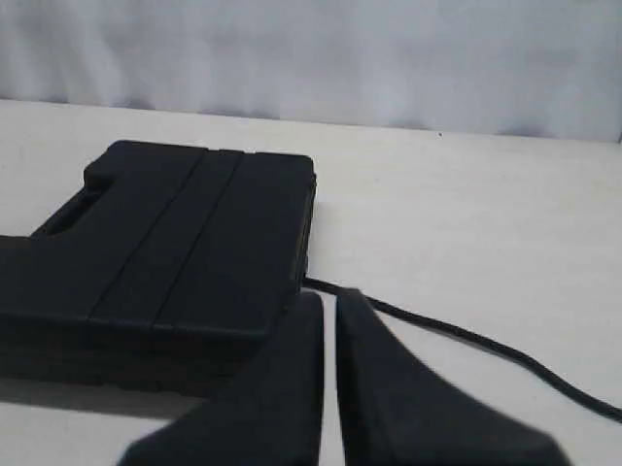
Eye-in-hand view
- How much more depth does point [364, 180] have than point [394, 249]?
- Around 11.5 cm.
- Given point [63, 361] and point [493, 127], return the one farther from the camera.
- Point [493, 127].
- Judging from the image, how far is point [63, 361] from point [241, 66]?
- Around 50.0 cm.
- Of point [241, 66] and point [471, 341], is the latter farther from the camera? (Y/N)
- N.
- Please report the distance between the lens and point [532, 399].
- Around 33.0 cm.
